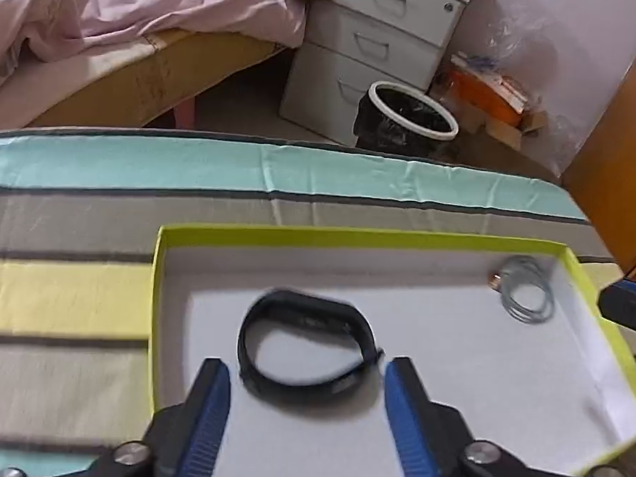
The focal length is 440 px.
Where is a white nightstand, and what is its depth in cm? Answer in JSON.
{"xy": [388, 19], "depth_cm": 101.2}
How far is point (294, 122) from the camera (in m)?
1.317
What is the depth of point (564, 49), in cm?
122.2
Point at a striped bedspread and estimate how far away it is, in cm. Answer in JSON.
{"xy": [1, 334], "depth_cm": 16.6}
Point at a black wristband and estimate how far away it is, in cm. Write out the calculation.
Location: (305, 312)
Opposite edges: (239, 336), (370, 367)
Size in pixels = √((370 − 239)² + (367 − 336)²) = 135 px
Real size ≈ 6.4 cm
Depth = focal length × real size / size in pixels = 440 × 6.4 / 135 = 20.9 cm
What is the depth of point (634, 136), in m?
0.978
